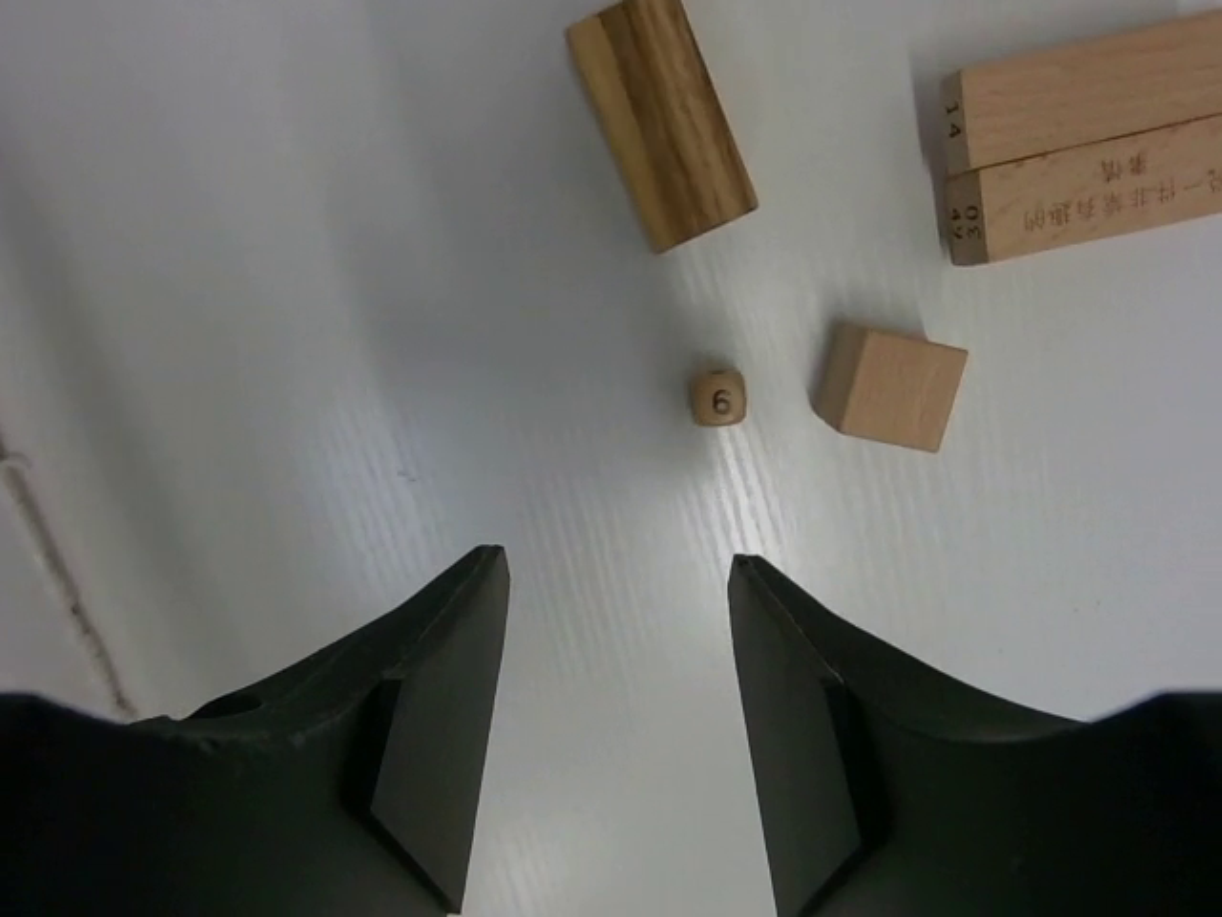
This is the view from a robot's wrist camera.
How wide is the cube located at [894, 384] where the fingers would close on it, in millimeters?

Probably around 42 mm.

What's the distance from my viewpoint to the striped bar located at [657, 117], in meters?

Roughly 0.190 m from the viewpoint.

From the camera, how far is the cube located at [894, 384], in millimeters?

Estimated at 207 mm.

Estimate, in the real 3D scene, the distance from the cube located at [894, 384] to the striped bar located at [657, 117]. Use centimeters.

Around 9.5 cm, point to point.

